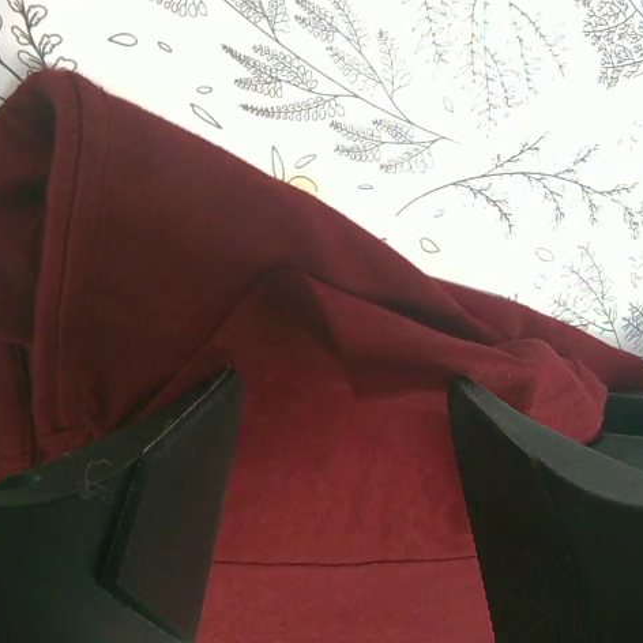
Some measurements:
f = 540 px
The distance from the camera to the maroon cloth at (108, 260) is 11.8 cm.
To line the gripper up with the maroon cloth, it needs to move 5.1 cm to the left.
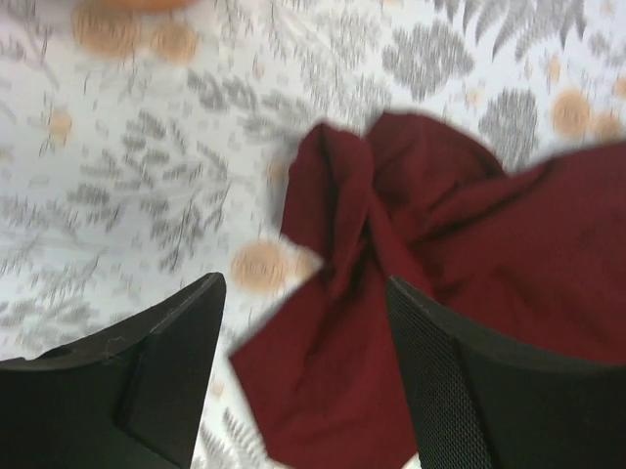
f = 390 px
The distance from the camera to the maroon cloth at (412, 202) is 27.2 cm.
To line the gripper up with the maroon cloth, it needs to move 7.6 cm to the right.
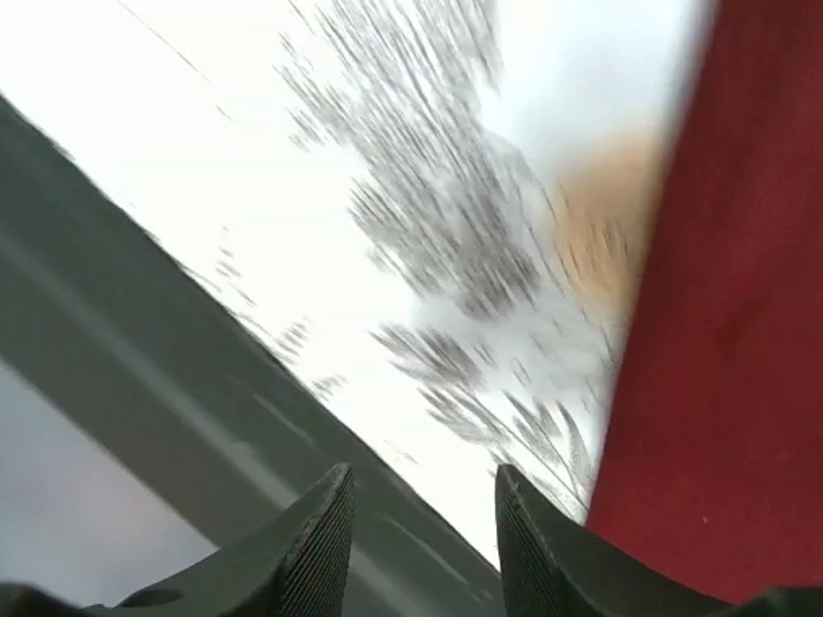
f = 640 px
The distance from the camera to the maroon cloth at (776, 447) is 14.5 cm.
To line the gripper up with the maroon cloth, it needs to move 8.1 cm to the right.
